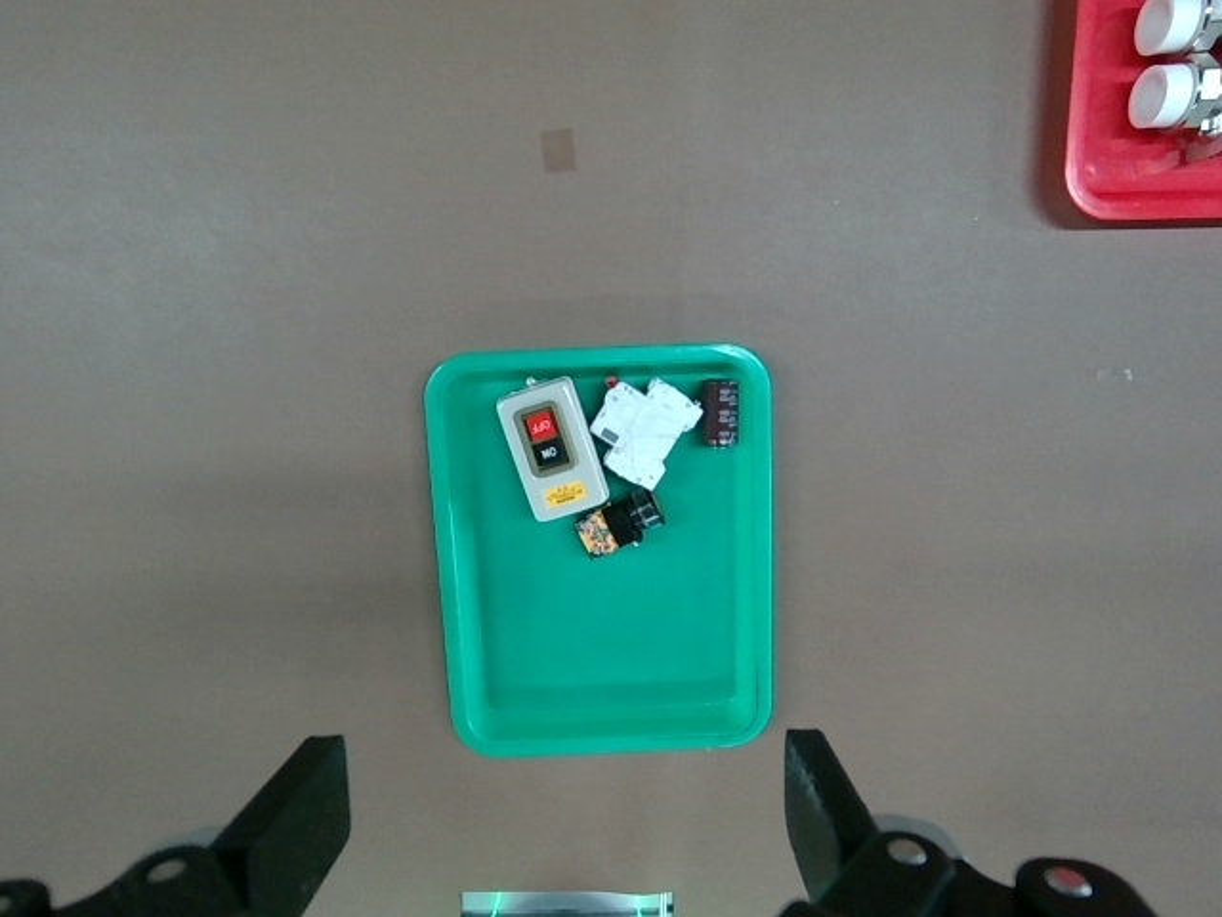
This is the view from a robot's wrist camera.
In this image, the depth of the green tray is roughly 631 mm.
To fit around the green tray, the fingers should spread 267 mm.
